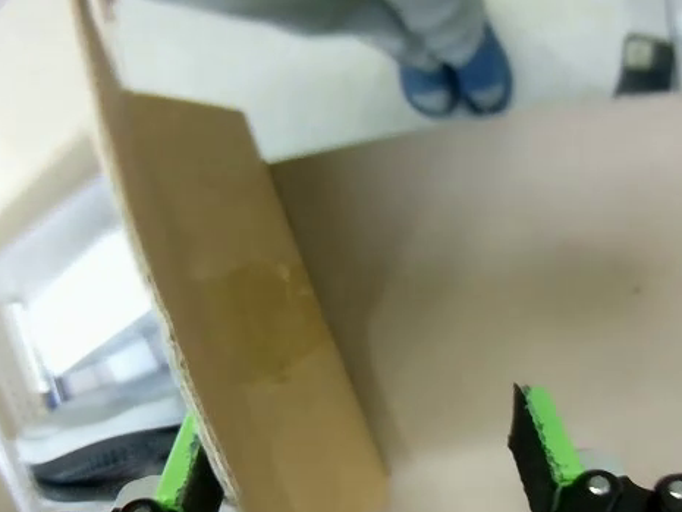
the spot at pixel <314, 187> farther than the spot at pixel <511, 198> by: 4.5 cm
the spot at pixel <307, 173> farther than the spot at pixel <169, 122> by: 7.3 cm
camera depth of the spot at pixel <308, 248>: 32.0 cm
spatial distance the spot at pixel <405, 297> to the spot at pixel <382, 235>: 3.7 cm
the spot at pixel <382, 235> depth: 30.1 cm
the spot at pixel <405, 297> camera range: 29.9 cm
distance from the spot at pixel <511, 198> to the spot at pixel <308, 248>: 12.2 cm
